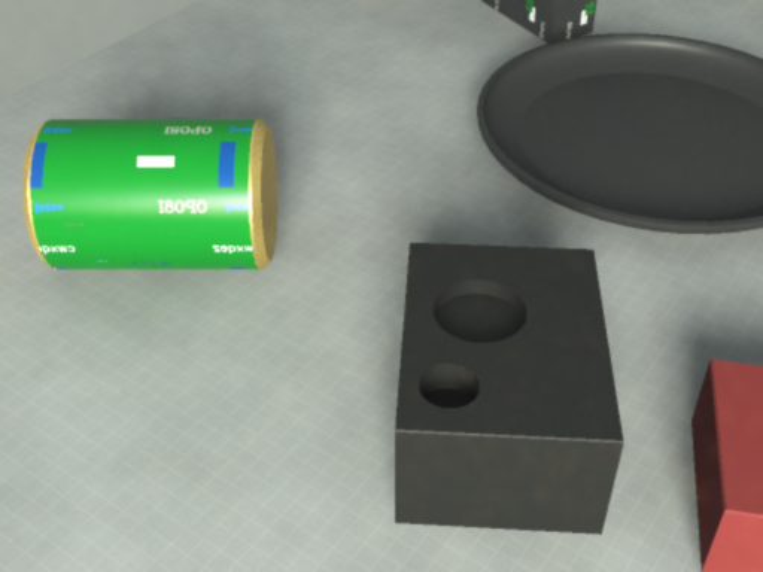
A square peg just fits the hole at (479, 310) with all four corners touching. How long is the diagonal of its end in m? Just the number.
0.037
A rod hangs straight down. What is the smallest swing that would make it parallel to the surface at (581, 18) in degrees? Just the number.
0
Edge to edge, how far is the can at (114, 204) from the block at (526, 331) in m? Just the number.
0.073
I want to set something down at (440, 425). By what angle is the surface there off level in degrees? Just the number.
2
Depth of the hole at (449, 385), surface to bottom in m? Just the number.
0.014
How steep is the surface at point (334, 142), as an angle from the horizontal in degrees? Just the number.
0
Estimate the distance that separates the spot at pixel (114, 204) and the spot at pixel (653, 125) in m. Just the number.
0.329
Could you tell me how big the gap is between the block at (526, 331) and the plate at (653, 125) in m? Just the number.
0.078
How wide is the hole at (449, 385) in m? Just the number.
0.023
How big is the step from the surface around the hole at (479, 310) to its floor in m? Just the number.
0.008
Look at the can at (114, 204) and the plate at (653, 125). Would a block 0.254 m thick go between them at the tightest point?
No
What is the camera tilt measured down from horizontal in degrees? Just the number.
41
